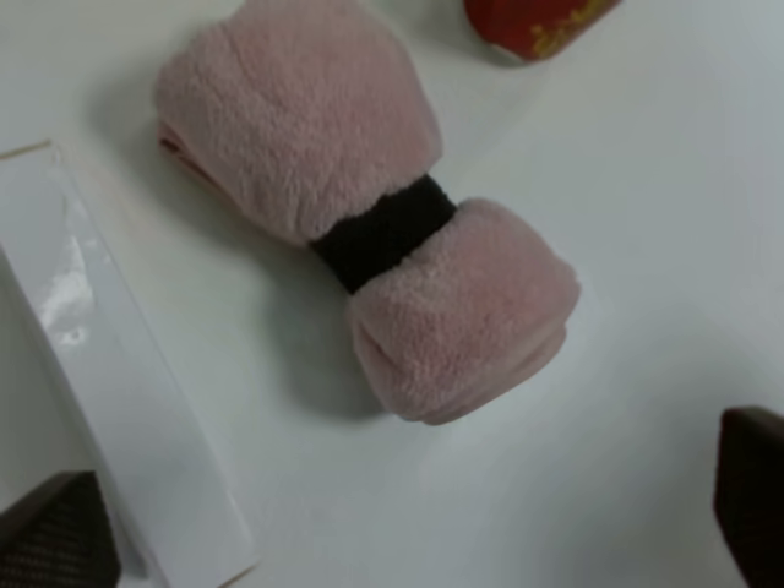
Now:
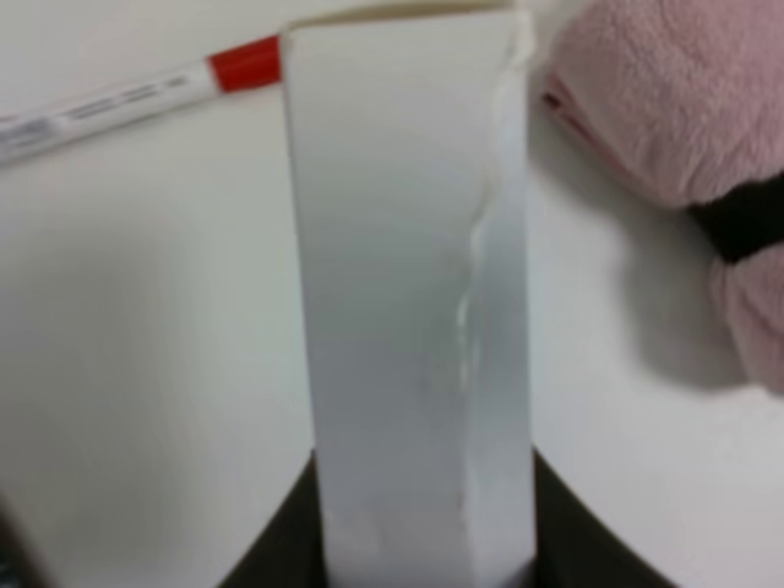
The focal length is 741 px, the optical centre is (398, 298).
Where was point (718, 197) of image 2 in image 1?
[324, 234]
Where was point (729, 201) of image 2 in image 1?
[337, 238]
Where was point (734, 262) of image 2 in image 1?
[352, 295]
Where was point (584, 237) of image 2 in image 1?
[228, 277]
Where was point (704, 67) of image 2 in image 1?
[285, 112]
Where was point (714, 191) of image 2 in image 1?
[318, 229]
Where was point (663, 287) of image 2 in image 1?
[308, 321]
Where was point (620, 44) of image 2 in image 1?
[205, 89]
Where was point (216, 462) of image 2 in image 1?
out of view
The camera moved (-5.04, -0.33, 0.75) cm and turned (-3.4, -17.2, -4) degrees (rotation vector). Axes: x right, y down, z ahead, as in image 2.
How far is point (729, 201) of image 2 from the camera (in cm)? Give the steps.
Same point in image 1: (337, 238)
Lens distortion: small
Corrected for the turn = (337, 238) rotated by (3.4, 17.2, 4) degrees = (569, 195)
Disparity in x = 569 - 729 = -160 px
Pixels from centre = 569 - 398 = 171 px
Depth = (focal length × move right - pixels from centre × move ahead) / disparity = (741 × (-5.04) - 171 × 0.75) / (-160) = (-3734.64 - 128.25) / (-160) = -3862.89 / (-160) = 24.1 cm
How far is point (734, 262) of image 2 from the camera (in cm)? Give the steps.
Same point in image 1: (352, 295)
Lens distortion: small
Corrected for the turn = (352, 295) rotated by (3.4, 17.2, 4) degrees = (580, 255)
Disparity in x = 580 - 734 = -154 px
Pixels from centre = 580 - 398 = 182 px
Depth = (focal length × move right - pixels from centre × move ahead) / disparity = (741 × (-5.04) - 182 × 0.75) / (-154) = (-3734.64 - 136.5) / (-154) = -3871.14 / (-154) = 25.1 cm
